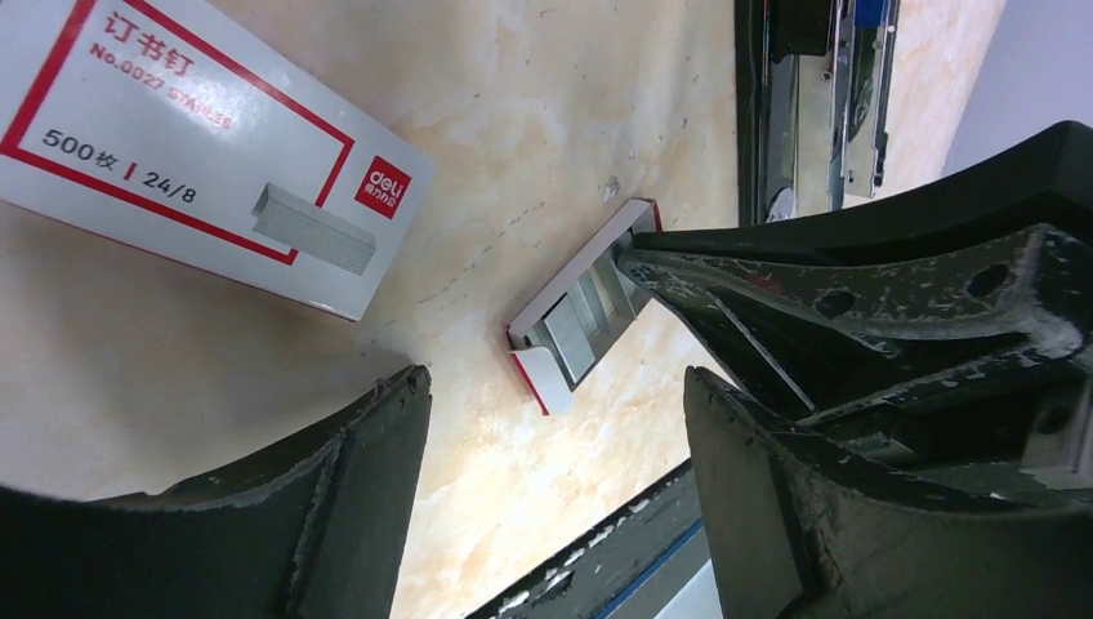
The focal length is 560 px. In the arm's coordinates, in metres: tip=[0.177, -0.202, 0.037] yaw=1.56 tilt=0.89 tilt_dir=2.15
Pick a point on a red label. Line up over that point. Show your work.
Red label: pixel (384, 183)
Spot straight below the gripper: (484, 345)
Gap right in the picture ≈ -0.036 m
Gap up in the picture ≈ 0.056 m
Picture right, in the arm's axes = (cos(yaw), sin(yaw)) = (cos(1.56), sin(1.56)) = (0.011, 1.000)
Picture up, in the arm's axes = (-sin(yaw), cos(yaw)) = (-1.000, 0.011)
Move = gap right × picture right + gap up × picture up = -0.036 × (0.011, 1.000) + 0.056 × (-1.000, 0.011) = (-0.056, -0.035) m
New position = tip + move = (0.177, -0.202) + (-0.056, -0.035) = (0.121, -0.237) m
Distance to move = √((-0.056)² + (-0.035)²) = 0.066 m
Lined up to begin with (within 0.02 m)? 0.066 ≥ 0.02, so no
